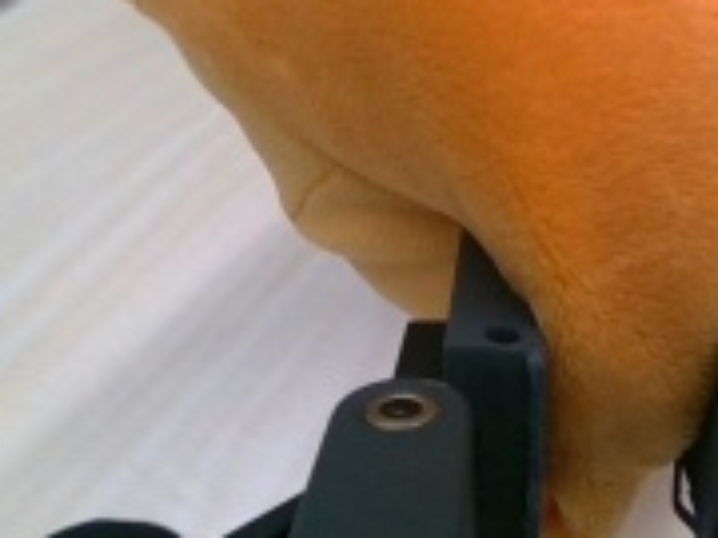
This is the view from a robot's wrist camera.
How much greater is the camera distance to the surface at column 213, row 400 than to the surface at column 536, row 300 in cm?
14.6
For the surface at column 688, row 249 and the surface at column 225, row 149, which is farther from the camera?
surface at column 225, row 149
From the camera's point of view, is the surface at column 245, row 165 or the surface at column 632, row 41 farther away?
surface at column 245, row 165
Estimate how far from the lens the surface at column 588, row 265 is. (in cm)
7.7
Measure the surface at column 225, row 149 to the surface at column 632, row 41, straight line. (in cm)
23.9
Tell me how far it is between the surface at column 245, row 165 and the surface at column 213, row 400. (in cm)
9.1
